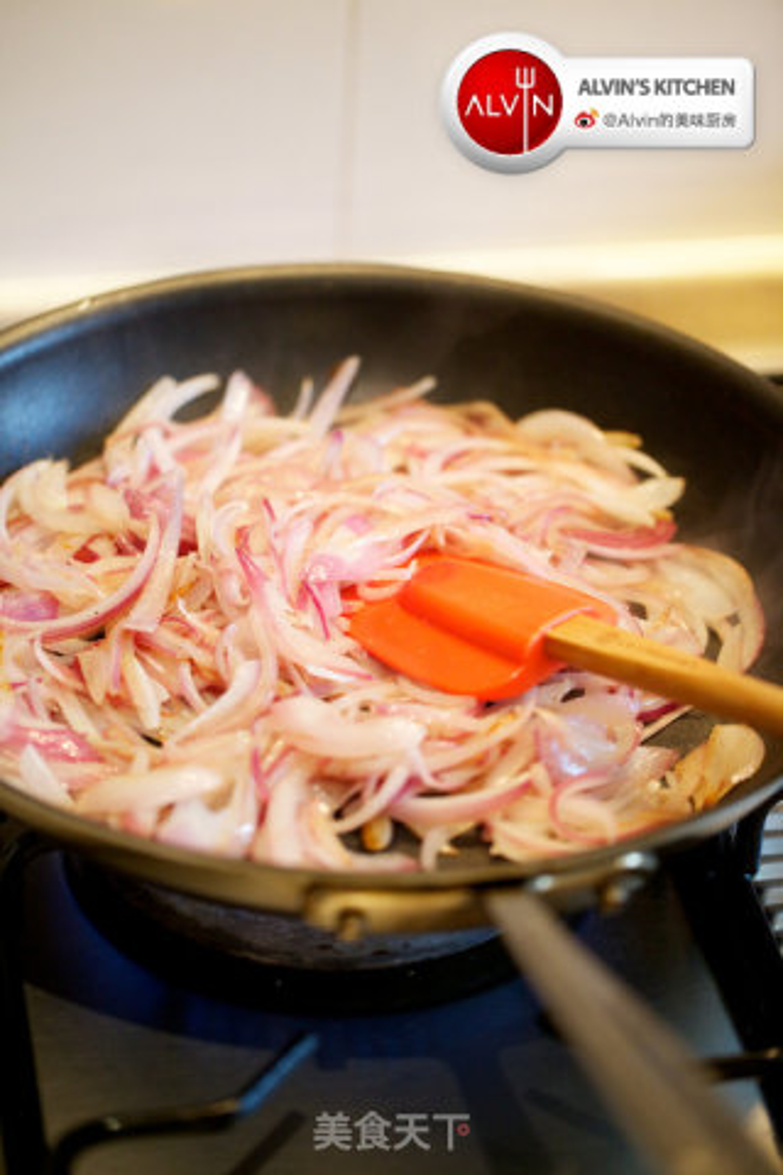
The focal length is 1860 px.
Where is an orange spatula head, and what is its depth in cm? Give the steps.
Pixel: (471, 627)
Endpoints: (351, 630), (612, 618)
Size in the image = √((612 - 351)² + (630 - 618)²) = 261 px
Real size ≈ 8.5 cm
Depth = focal length · real size / size in the image = 1860 · 8.5 / 261 = 60.6 cm
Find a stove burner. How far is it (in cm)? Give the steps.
Pixel: (282, 951)
Endpoints: (81, 906), (512, 975)
Size in the image = √((512 - 81)² + (975 - 906)²) = 436 px
Real size ≈ 13.4 cm
Depth = focal length · real size / size in the image = 1860 · 13.4 / 436 = 57.2 cm
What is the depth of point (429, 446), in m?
0.710
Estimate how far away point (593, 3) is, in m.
0.763
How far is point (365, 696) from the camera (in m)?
0.594
